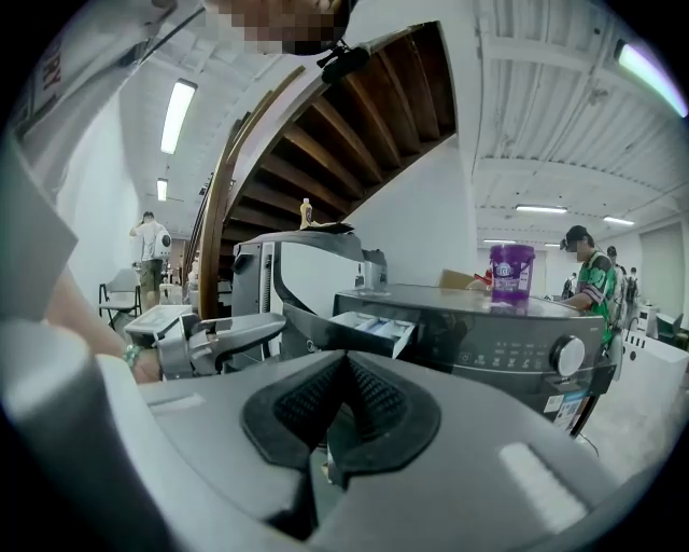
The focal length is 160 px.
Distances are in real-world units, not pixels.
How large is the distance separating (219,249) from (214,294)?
39.5 cm

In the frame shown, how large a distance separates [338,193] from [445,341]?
1.846 meters

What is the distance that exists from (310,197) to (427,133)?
1.438 meters

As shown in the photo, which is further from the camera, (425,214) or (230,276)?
(230,276)

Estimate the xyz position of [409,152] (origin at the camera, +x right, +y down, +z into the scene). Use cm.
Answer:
(68.4, -131.1, 151.6)

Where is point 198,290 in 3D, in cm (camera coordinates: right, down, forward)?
(-127.2, 16.7, 110.3)

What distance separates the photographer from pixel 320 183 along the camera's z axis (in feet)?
4.981

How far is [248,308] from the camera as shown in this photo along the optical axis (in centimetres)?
70.6

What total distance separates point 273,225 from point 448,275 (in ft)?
5.665

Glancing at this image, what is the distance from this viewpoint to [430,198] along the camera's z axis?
153.2cm

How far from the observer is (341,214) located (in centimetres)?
200.4

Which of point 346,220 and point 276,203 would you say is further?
point 346,220

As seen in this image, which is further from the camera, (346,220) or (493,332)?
(346,220)

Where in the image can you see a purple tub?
(512, 268)

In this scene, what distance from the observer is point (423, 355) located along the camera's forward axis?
0.863ft

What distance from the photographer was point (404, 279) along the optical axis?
66.00 inches

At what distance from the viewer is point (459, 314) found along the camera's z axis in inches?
9.25

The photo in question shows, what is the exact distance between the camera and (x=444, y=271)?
1.222 m
